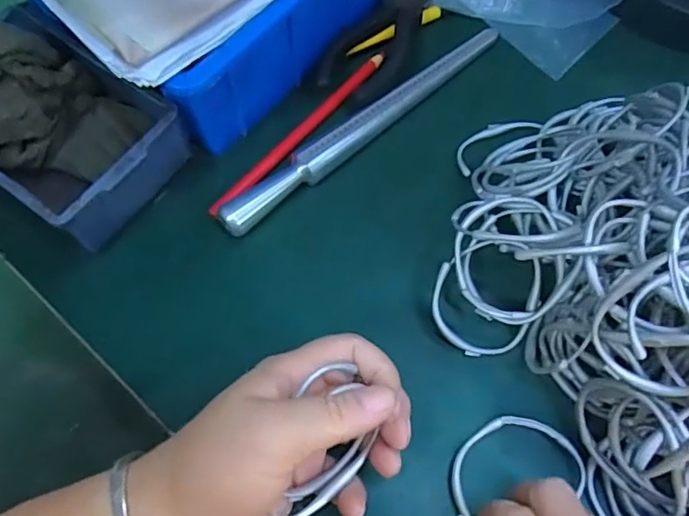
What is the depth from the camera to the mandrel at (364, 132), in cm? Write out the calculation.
Opposite edges: (225, 225), (497, 33)
Actual size across the view ≈ 22.1 cm
Size in pixels = sqrt((497 - 225)^2 + (225 - 33)^2) = 333 px
Focal length ≈ 560 px
Depth = focal length * actual size / size in pixels = 560 * 22.1 / 333 = 37.2 cm
